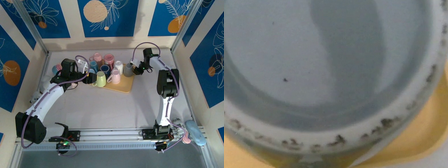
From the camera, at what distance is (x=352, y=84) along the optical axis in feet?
0.157

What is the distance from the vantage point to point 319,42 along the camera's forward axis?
0.048 m

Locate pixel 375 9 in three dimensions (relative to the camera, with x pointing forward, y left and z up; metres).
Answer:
(0.050, -0.008, 0.016)

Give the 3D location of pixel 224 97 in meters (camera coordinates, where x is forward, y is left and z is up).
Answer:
(0.039, 0.021, -0.002)

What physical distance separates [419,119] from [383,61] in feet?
0.354

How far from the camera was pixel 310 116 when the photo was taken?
0.046 m

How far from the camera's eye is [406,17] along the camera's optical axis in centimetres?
5.0

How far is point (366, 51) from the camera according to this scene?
0.160 feet

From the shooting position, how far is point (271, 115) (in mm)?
43

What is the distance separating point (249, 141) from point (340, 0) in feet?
0.113

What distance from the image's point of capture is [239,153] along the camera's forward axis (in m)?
0.130

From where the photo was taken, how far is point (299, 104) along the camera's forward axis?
0.046 meters

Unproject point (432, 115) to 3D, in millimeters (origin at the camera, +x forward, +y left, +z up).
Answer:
(145, -59, -19)

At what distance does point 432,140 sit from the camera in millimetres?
140

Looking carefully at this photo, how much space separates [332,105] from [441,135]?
0.114m

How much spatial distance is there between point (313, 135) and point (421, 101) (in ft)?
0.071
